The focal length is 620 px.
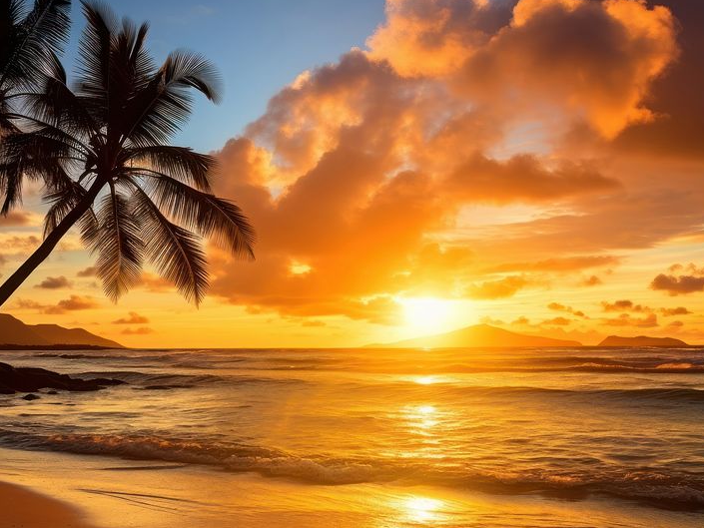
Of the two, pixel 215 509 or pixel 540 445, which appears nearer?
pixel 215 509

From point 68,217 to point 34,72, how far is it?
11.0 feet

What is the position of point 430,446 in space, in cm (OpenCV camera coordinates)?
(169, 392, 1317)

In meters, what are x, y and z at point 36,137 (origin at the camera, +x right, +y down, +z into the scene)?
(-5.48, -2.20, 10.60)

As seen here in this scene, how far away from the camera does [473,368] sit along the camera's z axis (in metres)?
42.8

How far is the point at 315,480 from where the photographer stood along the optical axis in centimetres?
1011

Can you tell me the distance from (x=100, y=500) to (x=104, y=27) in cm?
838

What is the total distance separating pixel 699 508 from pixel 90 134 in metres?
11.6

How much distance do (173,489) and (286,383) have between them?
24.4 meters

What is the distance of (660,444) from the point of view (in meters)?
13.4

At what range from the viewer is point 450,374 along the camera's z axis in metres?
38.1

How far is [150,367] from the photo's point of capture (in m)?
55.5

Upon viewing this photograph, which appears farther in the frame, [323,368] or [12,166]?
[323,368]

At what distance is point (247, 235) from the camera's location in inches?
484

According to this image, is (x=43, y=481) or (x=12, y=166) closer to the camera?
(x=43, y=481)

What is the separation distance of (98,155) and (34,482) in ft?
18.0

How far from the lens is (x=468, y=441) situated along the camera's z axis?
13.9 meters

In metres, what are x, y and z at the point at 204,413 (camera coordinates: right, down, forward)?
(-4.83, 4.90, 19.93)

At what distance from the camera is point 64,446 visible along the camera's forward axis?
1319 cm

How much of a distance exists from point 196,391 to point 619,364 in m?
30.5

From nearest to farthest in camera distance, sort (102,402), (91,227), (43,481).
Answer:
(43,481) < (91,227) < (102,402)

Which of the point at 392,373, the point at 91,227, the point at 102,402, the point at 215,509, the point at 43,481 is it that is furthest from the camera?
the point at 392,373

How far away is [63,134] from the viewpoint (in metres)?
11.0
